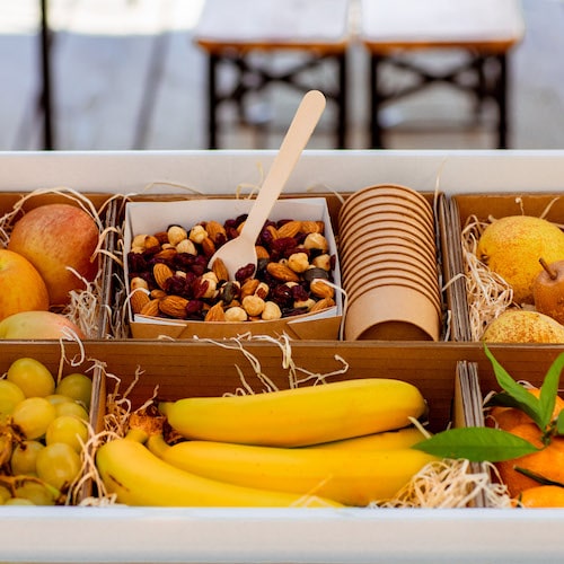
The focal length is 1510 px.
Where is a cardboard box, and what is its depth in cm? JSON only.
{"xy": [221, 213], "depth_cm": 112.4}
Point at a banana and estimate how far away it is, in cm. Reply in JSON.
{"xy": [301, 468], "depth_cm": 89.7}
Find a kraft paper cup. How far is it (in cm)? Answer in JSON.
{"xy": [388, 252], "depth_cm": 105.7}
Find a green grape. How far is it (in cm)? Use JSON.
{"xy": [32, 377], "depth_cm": 95.3}
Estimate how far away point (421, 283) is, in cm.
103.9
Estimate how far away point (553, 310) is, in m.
1.044
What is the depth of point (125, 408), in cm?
98.2
